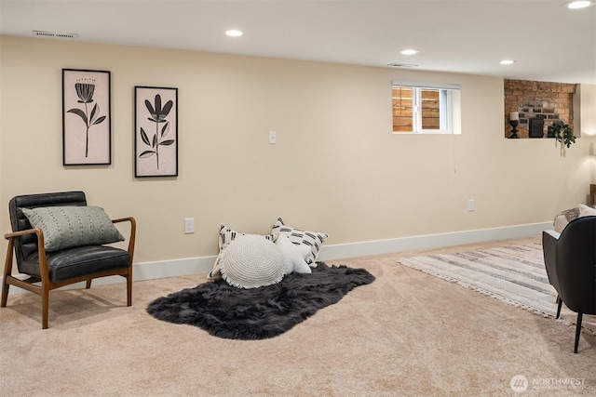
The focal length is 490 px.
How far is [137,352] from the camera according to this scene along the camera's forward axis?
264cm

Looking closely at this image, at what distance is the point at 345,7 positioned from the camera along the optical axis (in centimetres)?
321

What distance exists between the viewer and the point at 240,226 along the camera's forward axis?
4.68 meters

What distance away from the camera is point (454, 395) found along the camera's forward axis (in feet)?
6.88

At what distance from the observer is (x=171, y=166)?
4.36 m

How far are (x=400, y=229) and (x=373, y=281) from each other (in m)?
1.52

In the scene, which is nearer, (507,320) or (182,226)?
(507,320)

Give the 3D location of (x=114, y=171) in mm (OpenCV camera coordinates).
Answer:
(-1553, -228, 4168)

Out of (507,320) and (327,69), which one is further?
(327,69)

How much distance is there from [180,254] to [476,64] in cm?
359

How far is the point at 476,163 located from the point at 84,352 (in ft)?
15.8

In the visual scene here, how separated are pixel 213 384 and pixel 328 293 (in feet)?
5.22

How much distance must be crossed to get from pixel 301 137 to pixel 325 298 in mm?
1930

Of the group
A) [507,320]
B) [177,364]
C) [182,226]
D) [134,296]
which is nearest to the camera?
[177,364]

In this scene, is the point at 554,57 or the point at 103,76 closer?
the point at 103,76

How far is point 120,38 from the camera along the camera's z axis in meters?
3.90

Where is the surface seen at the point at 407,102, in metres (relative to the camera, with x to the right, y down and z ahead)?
(1.28, -1.13, 5.80)

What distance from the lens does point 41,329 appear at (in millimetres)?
3037

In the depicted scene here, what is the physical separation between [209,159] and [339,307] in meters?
1.92

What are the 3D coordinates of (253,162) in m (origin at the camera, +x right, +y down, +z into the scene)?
(-0.42, -0.35, 4.72)

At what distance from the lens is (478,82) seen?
5906mm

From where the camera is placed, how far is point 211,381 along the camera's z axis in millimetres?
2281

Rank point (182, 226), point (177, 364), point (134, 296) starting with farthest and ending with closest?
point (182, 226)
point (134, 296)
point (177, 364)
